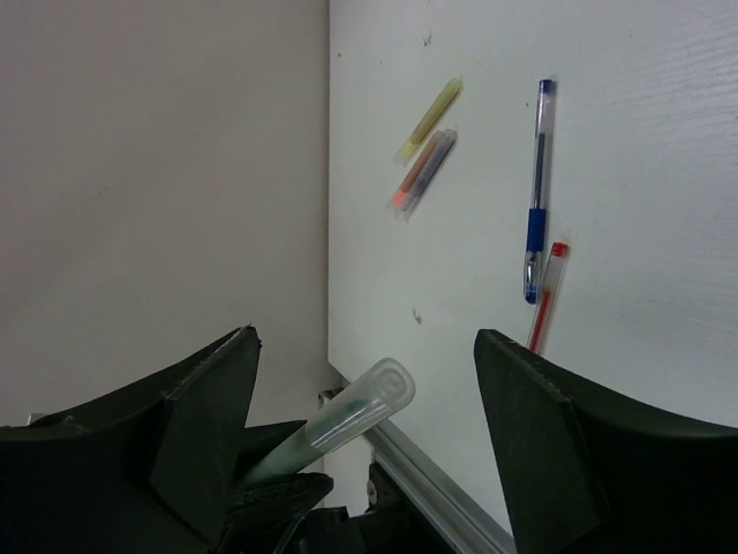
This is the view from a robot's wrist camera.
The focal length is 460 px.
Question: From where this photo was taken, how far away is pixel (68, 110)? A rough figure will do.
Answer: about 56 cm

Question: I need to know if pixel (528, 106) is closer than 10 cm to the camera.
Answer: no

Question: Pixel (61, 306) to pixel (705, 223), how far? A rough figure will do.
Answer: about 68 cm

